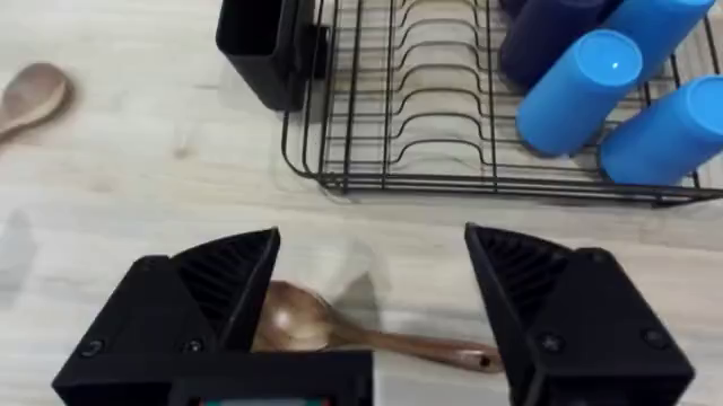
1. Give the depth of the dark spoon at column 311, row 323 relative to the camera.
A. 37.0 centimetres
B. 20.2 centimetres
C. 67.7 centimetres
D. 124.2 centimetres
A
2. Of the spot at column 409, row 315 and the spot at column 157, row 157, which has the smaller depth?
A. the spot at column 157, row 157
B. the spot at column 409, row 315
B
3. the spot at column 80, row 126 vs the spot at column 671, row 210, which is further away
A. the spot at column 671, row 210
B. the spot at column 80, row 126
B
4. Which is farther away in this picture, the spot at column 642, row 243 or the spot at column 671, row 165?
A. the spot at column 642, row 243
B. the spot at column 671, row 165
A
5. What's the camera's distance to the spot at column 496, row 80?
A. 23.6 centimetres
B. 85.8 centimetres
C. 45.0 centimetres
C
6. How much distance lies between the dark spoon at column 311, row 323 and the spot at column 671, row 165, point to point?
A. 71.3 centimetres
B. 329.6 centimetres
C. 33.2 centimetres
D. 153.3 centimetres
C
